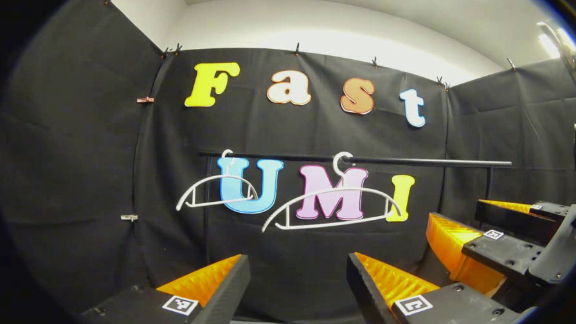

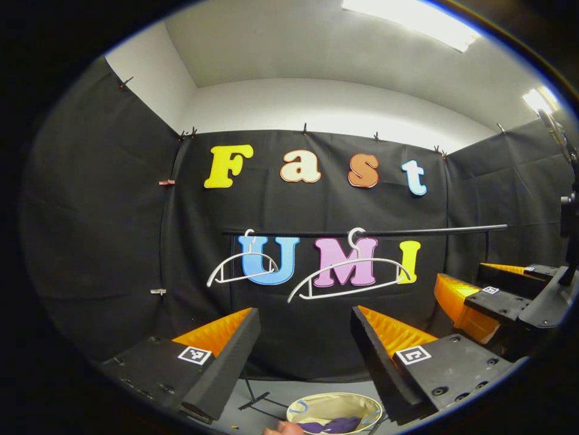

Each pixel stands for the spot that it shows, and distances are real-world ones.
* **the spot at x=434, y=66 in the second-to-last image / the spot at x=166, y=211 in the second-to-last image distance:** 233.1 cm.
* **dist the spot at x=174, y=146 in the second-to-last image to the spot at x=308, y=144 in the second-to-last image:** 72.3 cm.
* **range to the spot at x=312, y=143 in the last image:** 113.8 cm.
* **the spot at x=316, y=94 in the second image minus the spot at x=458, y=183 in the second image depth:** 62.4 cm.
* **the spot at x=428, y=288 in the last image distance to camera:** 98.9 cm.
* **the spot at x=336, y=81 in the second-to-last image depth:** 108.5 cm.
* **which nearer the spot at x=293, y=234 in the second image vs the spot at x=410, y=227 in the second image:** The spot at x=293, y=234 in the second image.
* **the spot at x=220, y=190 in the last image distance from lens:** 107.5 cm.
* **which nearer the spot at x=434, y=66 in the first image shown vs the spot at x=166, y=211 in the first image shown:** The spot at x=166, y=211 in the first image shown.
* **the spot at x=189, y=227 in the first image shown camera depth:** 98.2 cm.
